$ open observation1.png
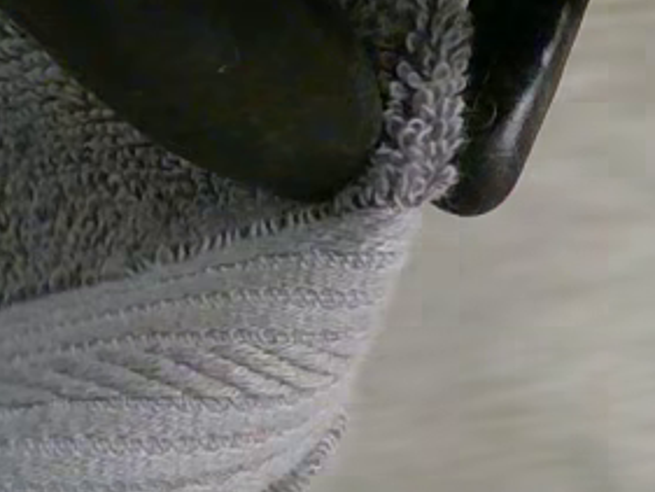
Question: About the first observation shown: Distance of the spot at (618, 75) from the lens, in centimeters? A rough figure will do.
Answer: 62 cm

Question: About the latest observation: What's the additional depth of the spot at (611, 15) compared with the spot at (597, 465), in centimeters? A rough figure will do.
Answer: 10 cm

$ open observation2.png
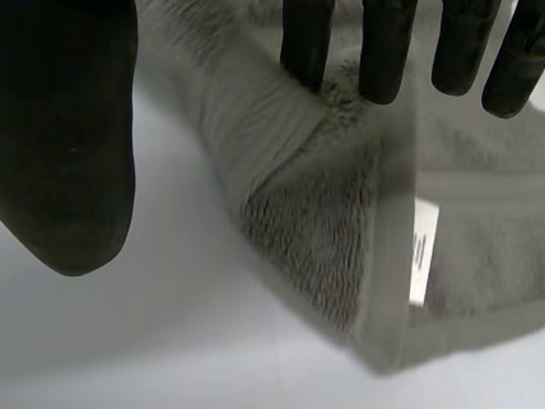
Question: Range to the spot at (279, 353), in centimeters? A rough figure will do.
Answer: 19 cm

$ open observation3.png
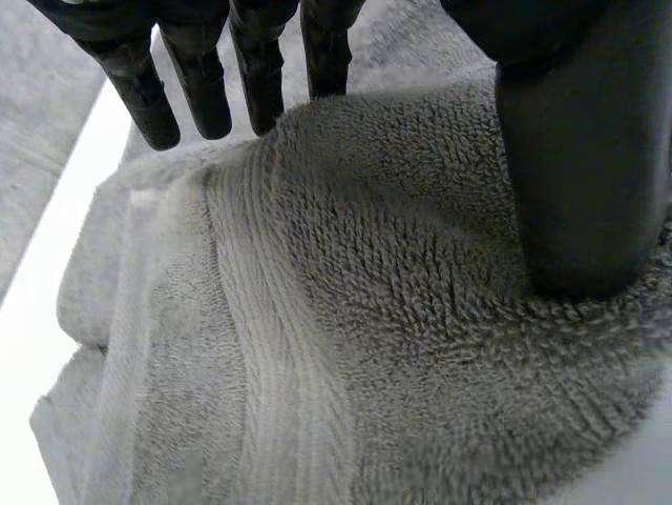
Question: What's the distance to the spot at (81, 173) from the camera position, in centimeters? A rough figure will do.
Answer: 48 cm

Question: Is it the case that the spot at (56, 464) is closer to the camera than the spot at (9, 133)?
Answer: Yes

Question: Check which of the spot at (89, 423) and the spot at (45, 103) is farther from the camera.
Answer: The spot at (45, 103)

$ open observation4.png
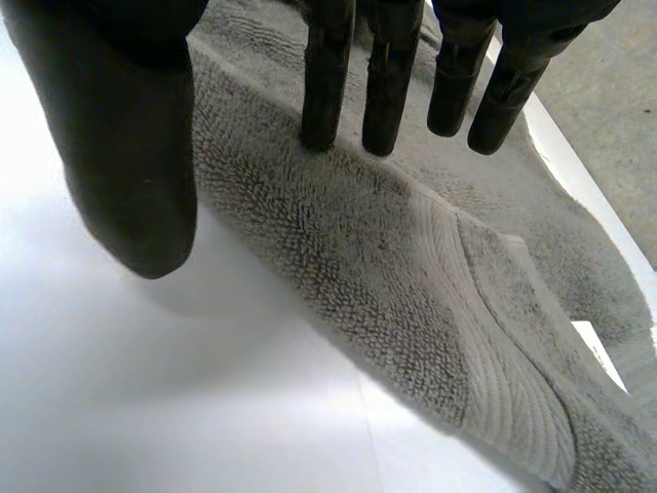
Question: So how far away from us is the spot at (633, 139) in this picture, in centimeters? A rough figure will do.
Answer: 57 cm

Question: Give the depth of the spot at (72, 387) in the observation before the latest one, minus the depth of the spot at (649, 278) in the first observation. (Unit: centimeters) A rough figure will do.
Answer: -34 cm

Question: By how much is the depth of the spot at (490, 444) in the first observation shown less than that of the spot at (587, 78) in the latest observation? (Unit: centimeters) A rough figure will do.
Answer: 9 cm

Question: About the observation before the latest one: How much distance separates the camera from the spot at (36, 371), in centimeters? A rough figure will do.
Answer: 32 cm

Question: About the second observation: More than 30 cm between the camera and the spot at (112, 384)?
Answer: No

